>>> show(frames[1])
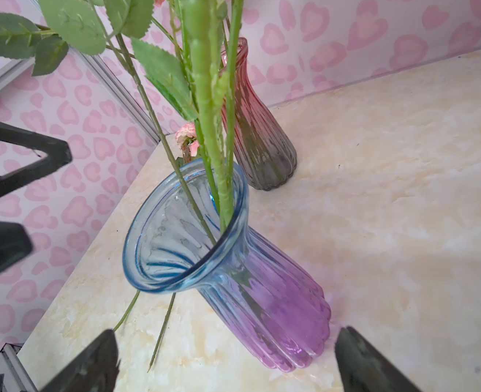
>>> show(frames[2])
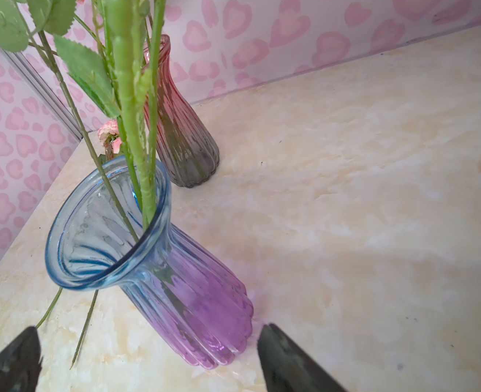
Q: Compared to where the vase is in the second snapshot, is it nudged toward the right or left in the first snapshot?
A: right
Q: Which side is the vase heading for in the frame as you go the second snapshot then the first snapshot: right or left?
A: right
